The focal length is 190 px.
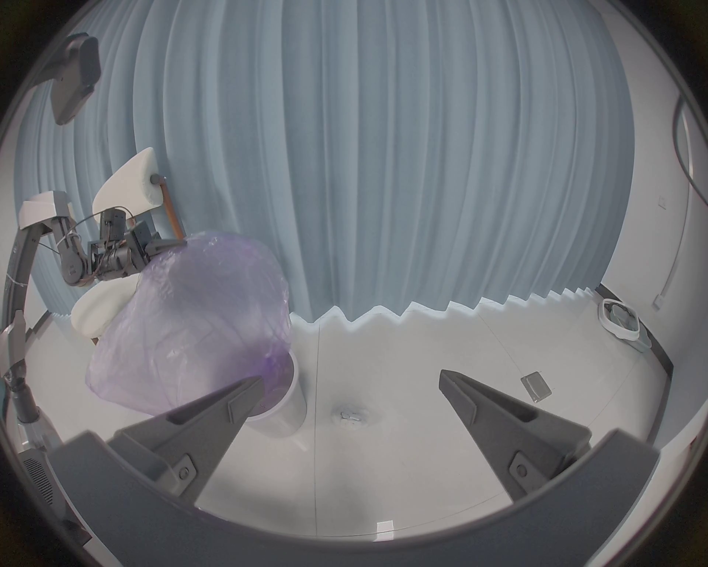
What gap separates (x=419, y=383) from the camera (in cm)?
56.2

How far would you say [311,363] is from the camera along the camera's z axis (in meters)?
0.664

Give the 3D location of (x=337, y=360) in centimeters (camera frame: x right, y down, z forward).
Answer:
(-5.6, 27.4, 66.9)

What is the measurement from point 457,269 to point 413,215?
0.936 ft

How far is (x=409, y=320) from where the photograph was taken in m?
0.808

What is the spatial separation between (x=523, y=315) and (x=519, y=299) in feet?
0.474

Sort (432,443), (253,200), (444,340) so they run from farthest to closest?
(444,340)
(253,200)
(432,443)

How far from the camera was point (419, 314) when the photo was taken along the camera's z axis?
827 mm

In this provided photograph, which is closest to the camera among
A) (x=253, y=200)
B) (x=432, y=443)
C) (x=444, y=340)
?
(x=432, y=443)

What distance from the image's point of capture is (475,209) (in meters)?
0.571

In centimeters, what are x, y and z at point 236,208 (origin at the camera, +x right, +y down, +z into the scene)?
(-35.2, -22.8, 49.7)

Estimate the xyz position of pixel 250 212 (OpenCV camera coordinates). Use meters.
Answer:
(-0.324, -0.229, 0.537)

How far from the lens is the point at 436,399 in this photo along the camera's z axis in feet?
1.670

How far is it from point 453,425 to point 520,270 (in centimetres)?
73.6

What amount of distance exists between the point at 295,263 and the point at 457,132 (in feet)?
2.225

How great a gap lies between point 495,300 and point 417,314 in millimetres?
427

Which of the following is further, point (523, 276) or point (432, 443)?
point (523, 276)

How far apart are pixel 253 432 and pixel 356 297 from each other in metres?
0.588

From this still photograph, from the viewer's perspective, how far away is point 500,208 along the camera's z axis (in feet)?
1.873

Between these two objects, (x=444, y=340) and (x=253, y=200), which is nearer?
(x=253, y=200)

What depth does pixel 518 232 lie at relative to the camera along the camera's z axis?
61.8 centimetres

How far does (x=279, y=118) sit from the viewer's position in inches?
15.05

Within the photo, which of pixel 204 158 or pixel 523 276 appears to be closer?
pixel 204 158
